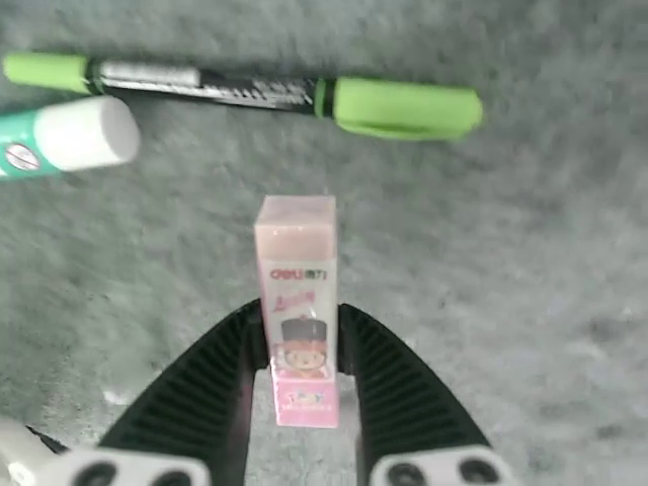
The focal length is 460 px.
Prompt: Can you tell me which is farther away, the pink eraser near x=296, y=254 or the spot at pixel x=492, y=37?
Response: spot at pixel x=492, y=37

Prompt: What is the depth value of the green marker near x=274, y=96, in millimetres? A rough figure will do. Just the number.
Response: 131

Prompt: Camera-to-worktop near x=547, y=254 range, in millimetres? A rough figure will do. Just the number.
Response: 159

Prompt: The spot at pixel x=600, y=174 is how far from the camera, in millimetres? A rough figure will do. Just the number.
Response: 143

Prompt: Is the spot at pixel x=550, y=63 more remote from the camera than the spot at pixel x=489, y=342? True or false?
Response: False

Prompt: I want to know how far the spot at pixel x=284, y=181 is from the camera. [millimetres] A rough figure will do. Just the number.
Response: 156

